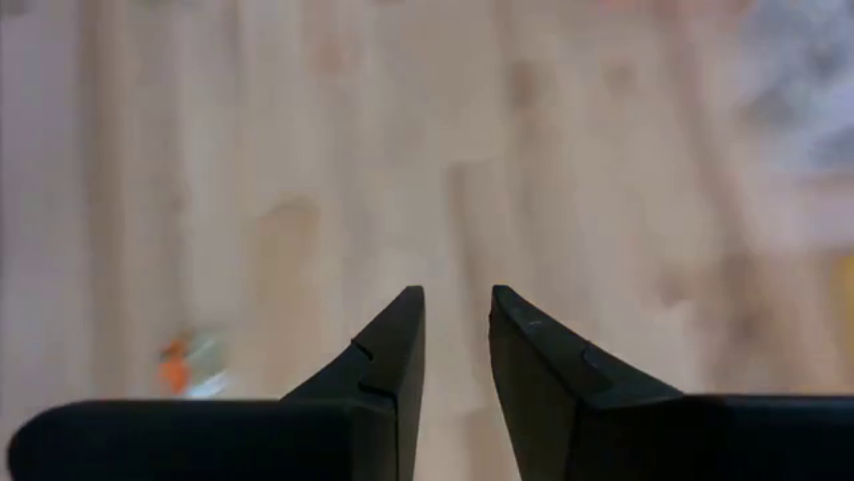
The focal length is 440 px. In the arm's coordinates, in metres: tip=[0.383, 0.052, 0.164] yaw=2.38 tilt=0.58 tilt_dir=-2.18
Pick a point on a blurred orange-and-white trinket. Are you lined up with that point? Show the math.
Blurred orange-and-white trinket: at (186, 364)
Going straight down, the gripper lands at: (468, 324)
Offset right in the picture ≈ -0.172 m
Offset up in the picture ≈ -0.024 m
Picture right, in the arm's axes = (cos(yaw), sin(yaw)) = (cos(2.38), sin(2.38)) = (-0.724, 0.690)
Picture up, in the arm's axes = (-sin(yaw), cos(yaw)) = (-0.690, -0.724)
Move = offset right × picture right + offset up × picture up = -0.172 × (-0.724, 0.690) + (-0.024) × (-0.690, -0.724) = (0.141, -0.101) m
New position = tip + move = (0.383, 0.052) + (0.141, -0.101) = (0.524, -0.049) m
Length of the move = √(0.141² + (-0.101)²) = 0.173 m
Lined up (within 0.02 m)? 0.173 ≥ 0.02, so no
